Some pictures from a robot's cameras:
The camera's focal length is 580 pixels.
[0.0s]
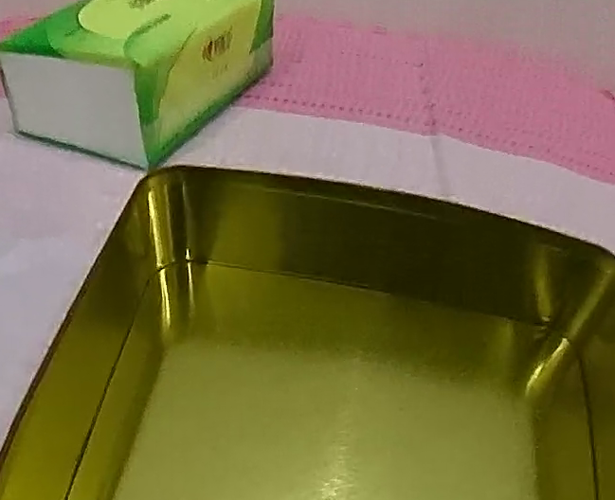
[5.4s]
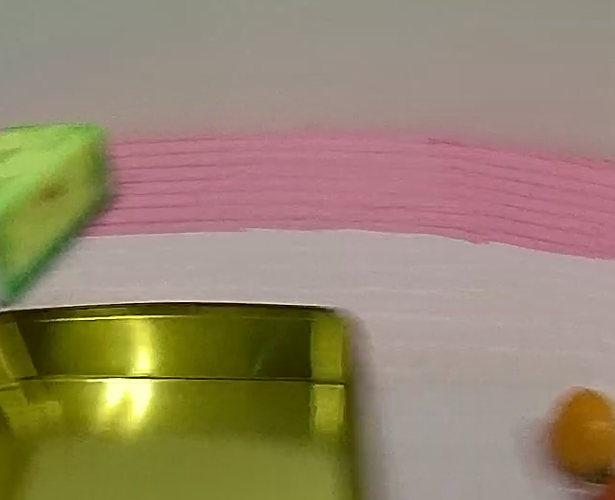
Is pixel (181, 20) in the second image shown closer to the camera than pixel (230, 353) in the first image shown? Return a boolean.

false

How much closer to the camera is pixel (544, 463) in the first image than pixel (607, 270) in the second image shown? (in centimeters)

18.4 cm

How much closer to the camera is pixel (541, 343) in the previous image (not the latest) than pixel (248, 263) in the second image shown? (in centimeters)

13.3 cm

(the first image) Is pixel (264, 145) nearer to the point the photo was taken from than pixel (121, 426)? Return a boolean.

false

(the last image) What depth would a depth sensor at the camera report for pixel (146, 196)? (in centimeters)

42.5 cm

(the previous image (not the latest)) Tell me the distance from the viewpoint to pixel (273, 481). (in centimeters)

16.8 cm

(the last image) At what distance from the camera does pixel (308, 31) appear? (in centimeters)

45.3 cm

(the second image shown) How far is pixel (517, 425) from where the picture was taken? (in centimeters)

25.9 cm

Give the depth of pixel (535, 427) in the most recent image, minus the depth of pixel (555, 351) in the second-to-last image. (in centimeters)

3.9 cm

